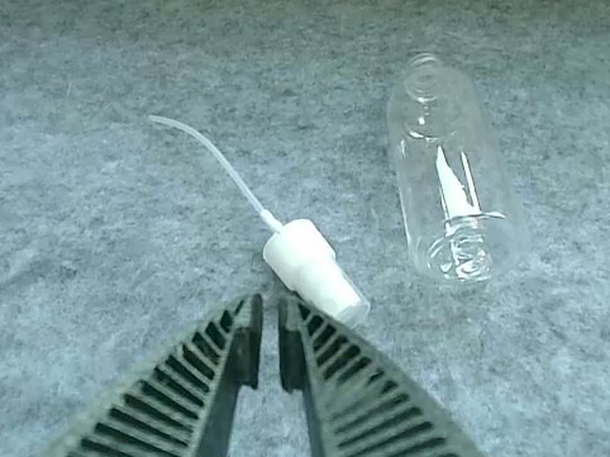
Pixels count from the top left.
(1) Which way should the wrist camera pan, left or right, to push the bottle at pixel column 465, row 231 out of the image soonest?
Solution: left
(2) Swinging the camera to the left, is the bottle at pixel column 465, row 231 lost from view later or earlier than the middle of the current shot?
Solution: earlier
